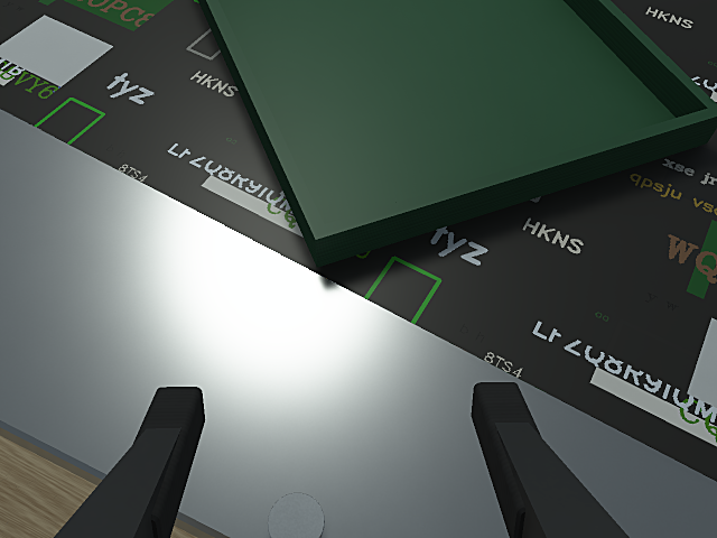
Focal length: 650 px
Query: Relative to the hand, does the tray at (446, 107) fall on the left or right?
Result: right
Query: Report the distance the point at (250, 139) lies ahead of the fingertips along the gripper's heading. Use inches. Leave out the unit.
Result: 8.7
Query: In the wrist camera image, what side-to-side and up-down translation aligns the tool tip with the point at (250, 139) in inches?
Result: left by 1.7; up by 0.2
